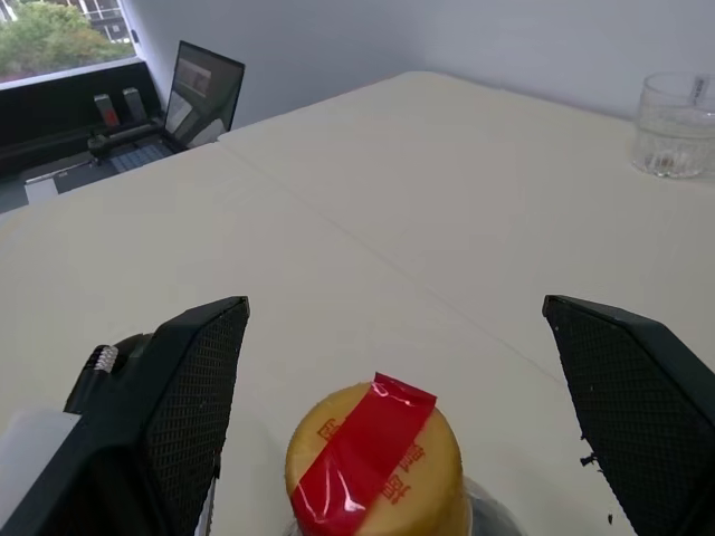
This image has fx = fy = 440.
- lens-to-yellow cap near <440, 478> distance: 9.5 cm
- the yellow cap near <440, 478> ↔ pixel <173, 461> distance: 5.7 cm
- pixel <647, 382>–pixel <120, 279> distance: 39.4 cm
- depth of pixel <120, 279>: 37.9 cm
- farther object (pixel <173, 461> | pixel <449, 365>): pixel <449, 365>
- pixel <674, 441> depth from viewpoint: 6.4 cm
